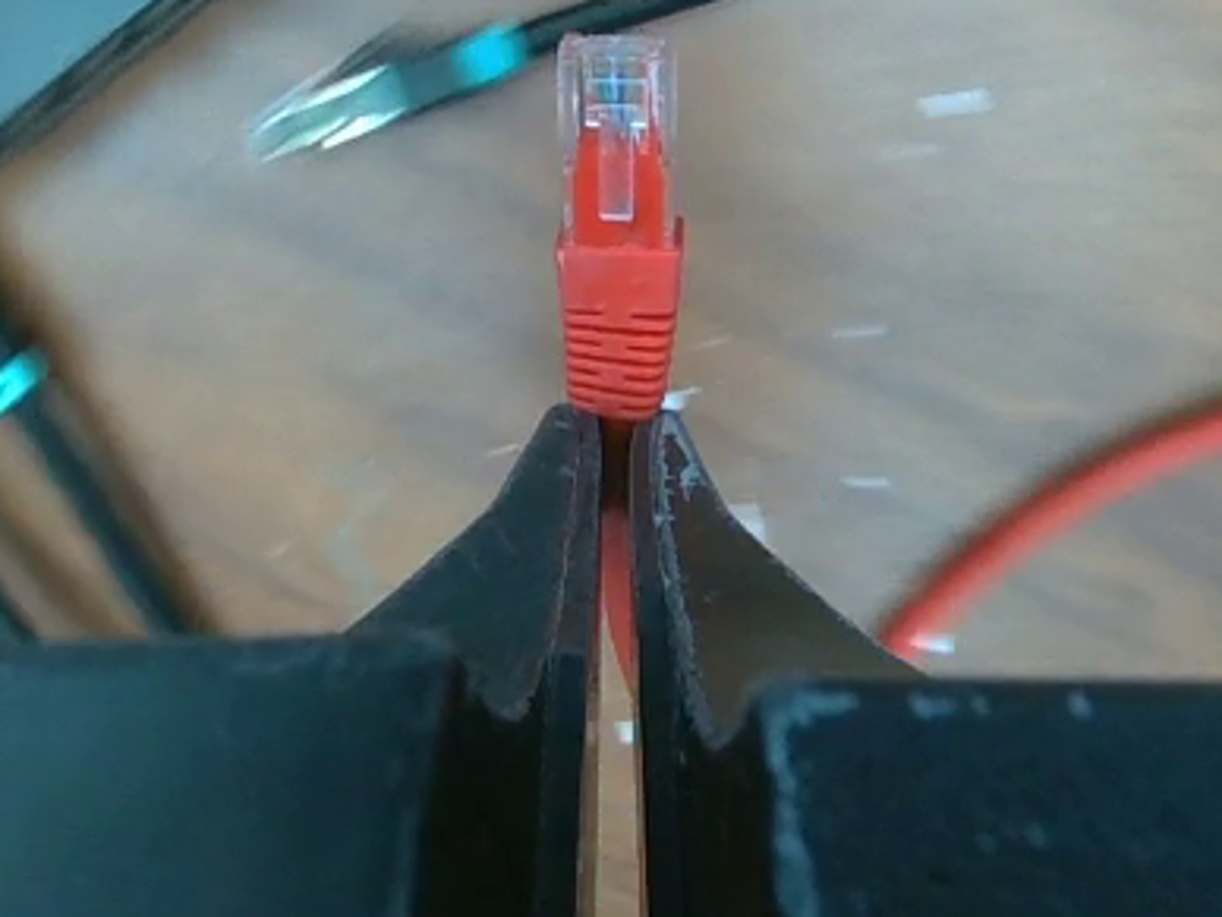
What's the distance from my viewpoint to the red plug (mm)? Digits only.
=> 127
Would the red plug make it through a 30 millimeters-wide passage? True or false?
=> true
